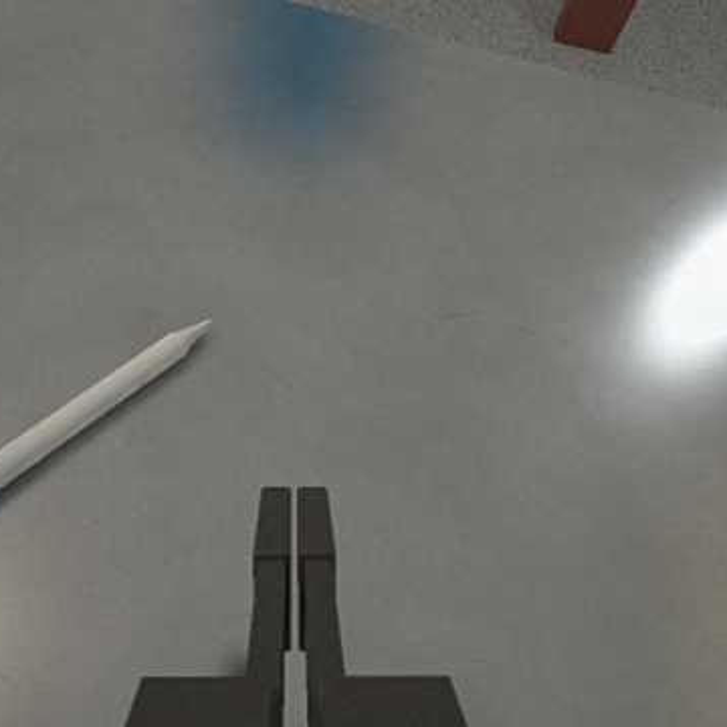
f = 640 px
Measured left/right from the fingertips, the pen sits 7 cm to the left.
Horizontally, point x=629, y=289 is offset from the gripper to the right.
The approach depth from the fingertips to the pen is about 7 cm.
